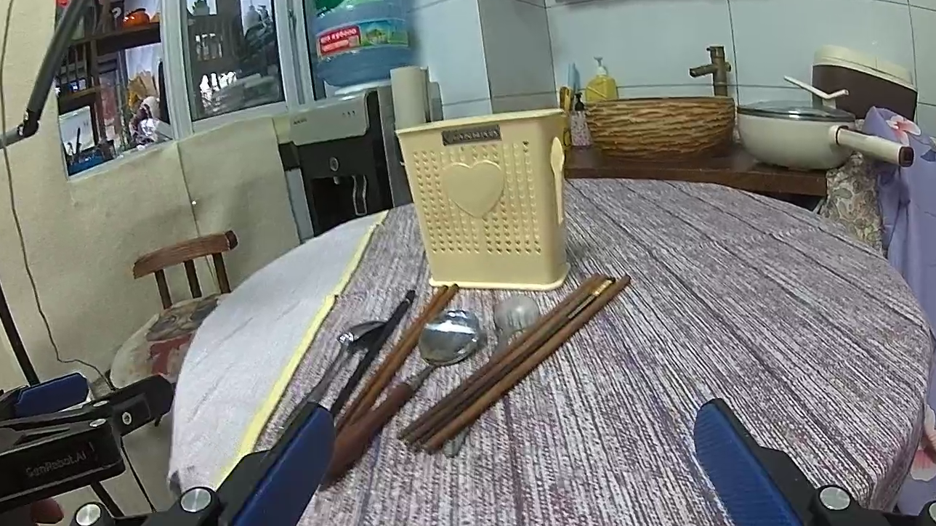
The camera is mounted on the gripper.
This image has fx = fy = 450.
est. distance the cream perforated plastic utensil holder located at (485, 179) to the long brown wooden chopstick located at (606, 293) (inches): 5.5
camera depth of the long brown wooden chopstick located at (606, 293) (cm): 36.9
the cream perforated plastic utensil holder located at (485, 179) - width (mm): 135
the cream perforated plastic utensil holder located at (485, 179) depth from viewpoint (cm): 37.0
